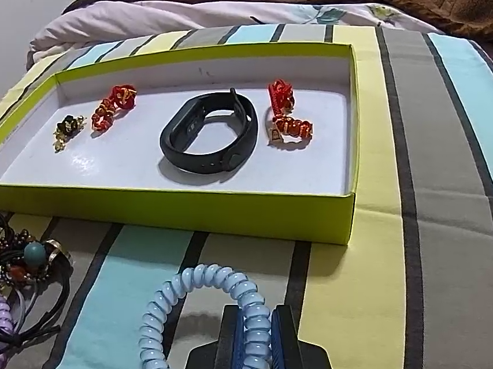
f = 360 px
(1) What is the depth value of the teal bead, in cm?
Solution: 15.9 centimetres
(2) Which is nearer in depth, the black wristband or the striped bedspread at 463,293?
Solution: the striped bedspread
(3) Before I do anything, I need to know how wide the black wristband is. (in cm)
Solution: 5.8 centimetres
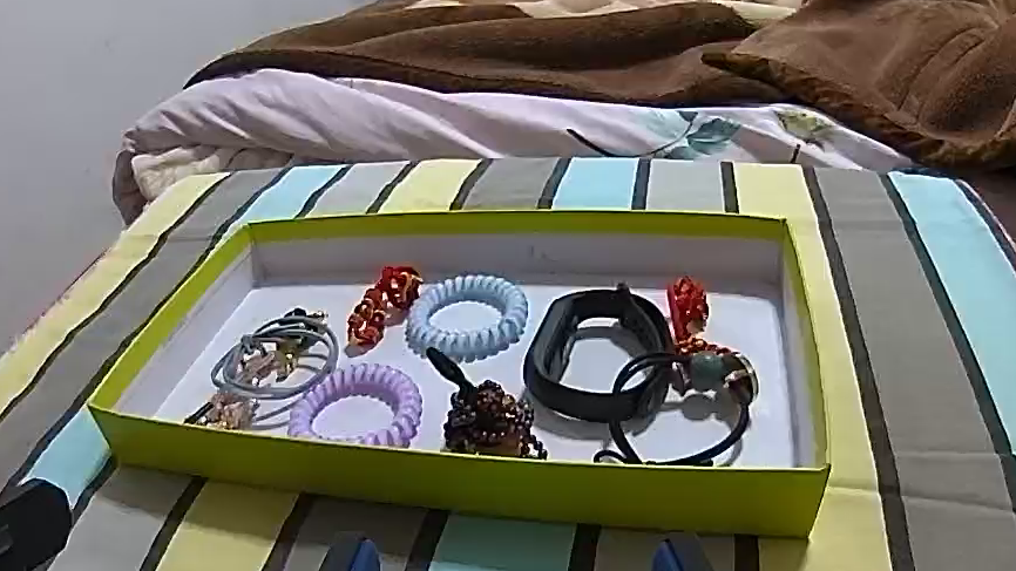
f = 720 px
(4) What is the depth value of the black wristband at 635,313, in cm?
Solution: 28.8 centimetres
